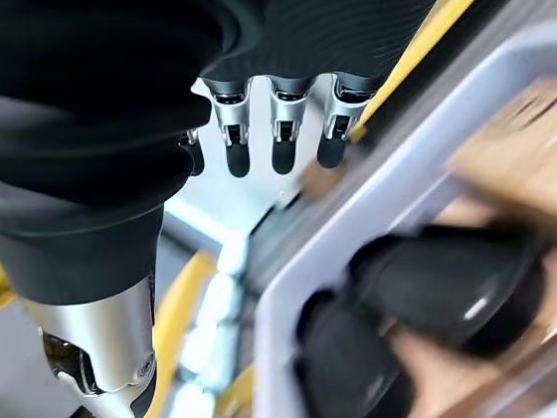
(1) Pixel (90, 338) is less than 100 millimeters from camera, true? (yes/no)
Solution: yes
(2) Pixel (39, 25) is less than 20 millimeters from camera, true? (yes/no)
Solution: no
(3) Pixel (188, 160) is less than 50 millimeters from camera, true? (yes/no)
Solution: no
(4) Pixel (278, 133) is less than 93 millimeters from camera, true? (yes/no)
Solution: no
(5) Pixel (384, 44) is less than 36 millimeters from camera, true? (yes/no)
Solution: no
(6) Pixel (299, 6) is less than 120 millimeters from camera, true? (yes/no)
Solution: yes
